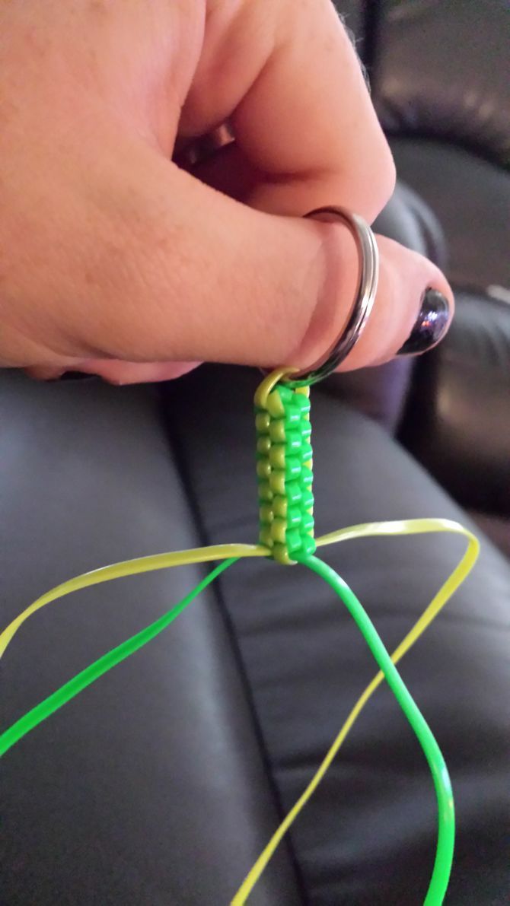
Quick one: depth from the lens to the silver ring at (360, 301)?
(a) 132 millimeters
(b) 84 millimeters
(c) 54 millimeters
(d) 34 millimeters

(a)

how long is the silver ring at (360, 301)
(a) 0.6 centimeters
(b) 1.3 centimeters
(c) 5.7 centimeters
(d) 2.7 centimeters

(d)

